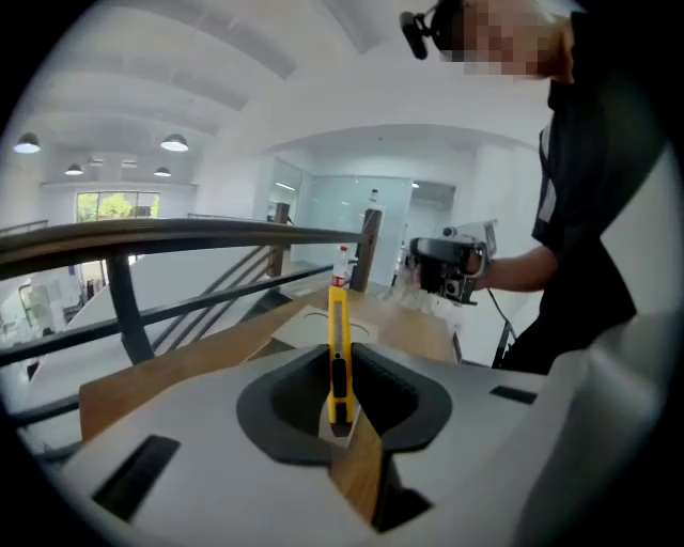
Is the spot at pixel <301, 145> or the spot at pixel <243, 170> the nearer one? the spot at pixel <301, 145>
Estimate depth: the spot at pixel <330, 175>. 4.1 meters
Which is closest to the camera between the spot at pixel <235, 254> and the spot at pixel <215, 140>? the spot at pixel <235, 254>
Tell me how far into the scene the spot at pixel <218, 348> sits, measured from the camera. 0.4 meters
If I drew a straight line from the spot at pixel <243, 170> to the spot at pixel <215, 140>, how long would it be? 2.4 meters
